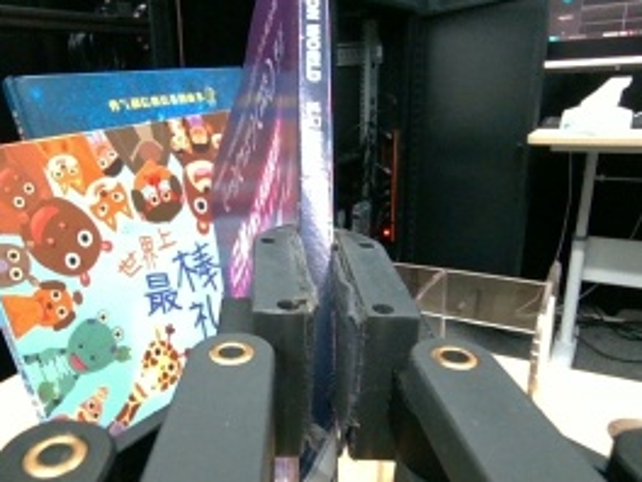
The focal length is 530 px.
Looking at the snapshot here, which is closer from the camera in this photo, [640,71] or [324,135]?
[324,135]

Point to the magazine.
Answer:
(290, 110)

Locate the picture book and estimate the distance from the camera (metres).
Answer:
(96, 293), 0.299 metres

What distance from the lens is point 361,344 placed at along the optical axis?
7.8cm

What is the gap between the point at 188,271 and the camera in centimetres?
36.0

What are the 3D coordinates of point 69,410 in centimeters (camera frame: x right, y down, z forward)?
(-13.8, 9.3, 27.5)

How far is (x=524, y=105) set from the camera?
1.55 m

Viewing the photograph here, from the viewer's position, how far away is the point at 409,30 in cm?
194.0

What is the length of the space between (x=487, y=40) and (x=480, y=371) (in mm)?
1776

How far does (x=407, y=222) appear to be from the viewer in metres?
2.13

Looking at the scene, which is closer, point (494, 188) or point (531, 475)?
point (531, 475)

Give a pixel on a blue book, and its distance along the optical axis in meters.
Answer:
[122,91], 0.351 meters

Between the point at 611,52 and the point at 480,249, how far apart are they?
0.67m

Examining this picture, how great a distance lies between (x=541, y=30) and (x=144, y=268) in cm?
146.2

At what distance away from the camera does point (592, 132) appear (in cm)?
135.3

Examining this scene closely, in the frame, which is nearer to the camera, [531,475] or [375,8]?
[531,475]

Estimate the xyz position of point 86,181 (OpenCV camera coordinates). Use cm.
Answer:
(-14.1, -3.6, 30.5)

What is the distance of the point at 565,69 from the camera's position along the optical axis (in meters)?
1.65

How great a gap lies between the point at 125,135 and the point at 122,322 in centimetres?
12.1

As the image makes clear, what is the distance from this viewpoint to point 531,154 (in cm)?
155.2
